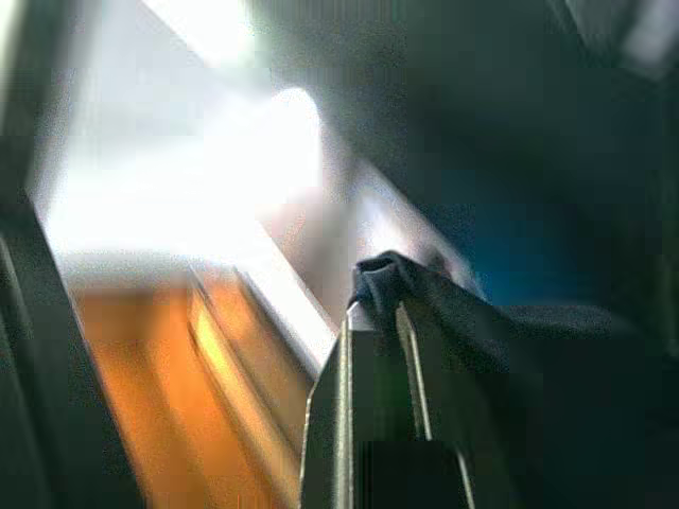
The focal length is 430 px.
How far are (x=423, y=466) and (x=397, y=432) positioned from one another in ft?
0.059

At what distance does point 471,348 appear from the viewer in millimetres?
90

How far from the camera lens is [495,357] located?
0.089 meters

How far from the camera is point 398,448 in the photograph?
2.40 inches

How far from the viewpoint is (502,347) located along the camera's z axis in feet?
0.296

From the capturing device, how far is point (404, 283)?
0.101 m

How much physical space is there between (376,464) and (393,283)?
4.7 cm

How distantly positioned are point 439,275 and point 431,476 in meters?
0.052

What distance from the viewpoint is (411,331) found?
3.34 inches

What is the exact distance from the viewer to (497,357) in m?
0.089

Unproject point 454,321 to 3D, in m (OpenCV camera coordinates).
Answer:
(0.025, 0.016, 0.092)

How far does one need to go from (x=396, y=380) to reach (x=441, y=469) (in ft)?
0.092

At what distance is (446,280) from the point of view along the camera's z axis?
0.331ft

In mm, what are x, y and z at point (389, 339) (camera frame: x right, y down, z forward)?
(11, 20, 93)

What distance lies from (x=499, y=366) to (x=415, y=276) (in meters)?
0.027

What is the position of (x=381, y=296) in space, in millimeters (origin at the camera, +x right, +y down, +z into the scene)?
(9, 11, 97)

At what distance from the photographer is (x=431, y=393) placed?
70 mm
